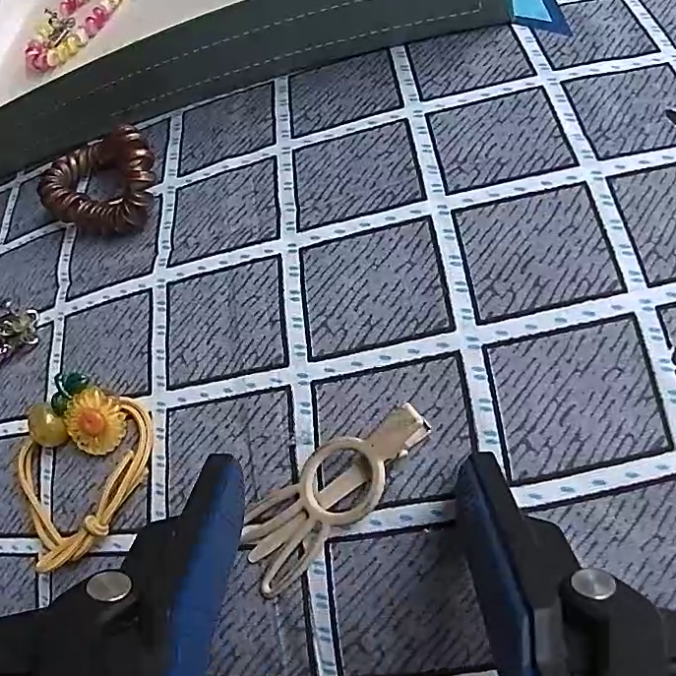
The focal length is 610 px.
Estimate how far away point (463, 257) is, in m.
0.151
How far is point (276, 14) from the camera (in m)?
0.178
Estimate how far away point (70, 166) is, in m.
0.209
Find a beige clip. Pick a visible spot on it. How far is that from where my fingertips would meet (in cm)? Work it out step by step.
Where the fingertips would meet: at (351, 485), depth ≈ 12.9 cm
Beige clip: at (289, 523), depth ≈ 13.4 cm
Ahead = object depth − fingertip depth = 13.4 − 12.9 = 0.5 cm
Right of the fingertips ≈ -1.4 cm
Down from the fingertips ≈ 1.1 cm
Distance = √(ahead² + right² + down²) = √(0.5² + (-1.4)² + 1.1²) = 1.8 cm
